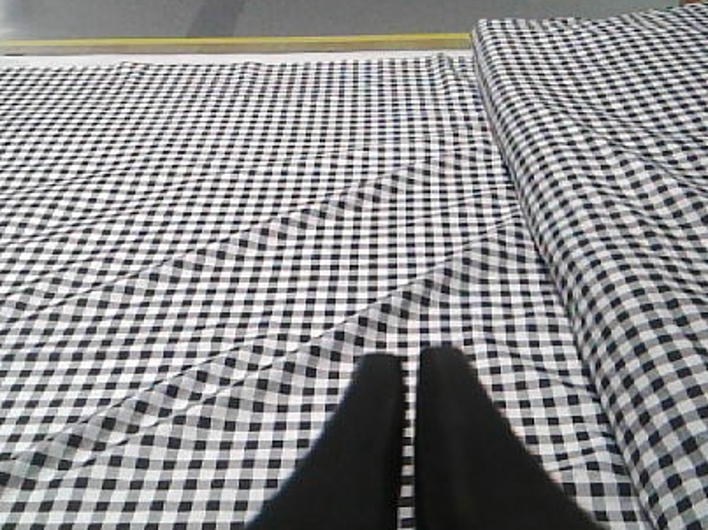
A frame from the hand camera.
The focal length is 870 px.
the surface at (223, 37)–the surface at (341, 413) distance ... 324.1 cm.
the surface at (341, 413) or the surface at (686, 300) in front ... The surface at (341, 413).
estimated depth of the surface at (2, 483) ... 70.9 cm.
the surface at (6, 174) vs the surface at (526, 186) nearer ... The surface at (526, 186).
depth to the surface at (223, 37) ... 318.7 cm.
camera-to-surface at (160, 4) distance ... 356.8 cm.
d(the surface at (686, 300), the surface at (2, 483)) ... 56.2 cm.
